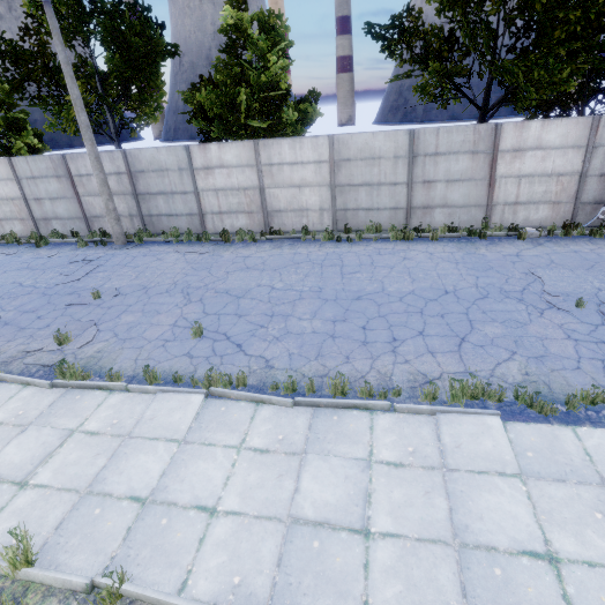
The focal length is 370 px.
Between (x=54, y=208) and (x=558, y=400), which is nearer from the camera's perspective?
(x=558, y=400)

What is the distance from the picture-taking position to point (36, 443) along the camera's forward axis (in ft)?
20.7

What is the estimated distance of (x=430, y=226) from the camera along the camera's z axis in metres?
13.7

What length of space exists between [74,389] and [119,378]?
34.9 inches

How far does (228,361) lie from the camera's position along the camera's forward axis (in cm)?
789

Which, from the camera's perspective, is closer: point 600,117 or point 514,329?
point 514,329

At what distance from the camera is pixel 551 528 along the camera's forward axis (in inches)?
176

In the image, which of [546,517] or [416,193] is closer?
[546,517]

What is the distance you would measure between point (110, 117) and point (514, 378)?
21.3 meters

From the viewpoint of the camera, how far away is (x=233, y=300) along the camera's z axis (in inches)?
409

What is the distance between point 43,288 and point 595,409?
1491 cm

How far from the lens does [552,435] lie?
18.3ft

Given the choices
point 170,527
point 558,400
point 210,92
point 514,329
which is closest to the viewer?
point 170,527

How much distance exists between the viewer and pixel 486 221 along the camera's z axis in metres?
13.7

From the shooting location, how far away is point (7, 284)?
42.3ft

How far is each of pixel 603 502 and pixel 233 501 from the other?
468 centimetres

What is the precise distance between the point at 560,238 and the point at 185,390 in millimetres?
12919

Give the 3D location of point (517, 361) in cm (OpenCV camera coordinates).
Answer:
(413, 113, 709)

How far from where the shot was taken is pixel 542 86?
13.3 metres

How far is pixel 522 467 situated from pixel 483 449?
0.51m

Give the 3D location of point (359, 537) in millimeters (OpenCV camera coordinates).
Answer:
(687, 2808, 4568)

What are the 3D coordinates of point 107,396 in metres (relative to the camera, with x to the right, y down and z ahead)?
(-3.74, 1.79, 7.24)

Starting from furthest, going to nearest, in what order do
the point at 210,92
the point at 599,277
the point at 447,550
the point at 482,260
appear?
the point at 210,92 > the point at 482,260 > the point at 599,277 > the point at 447,550
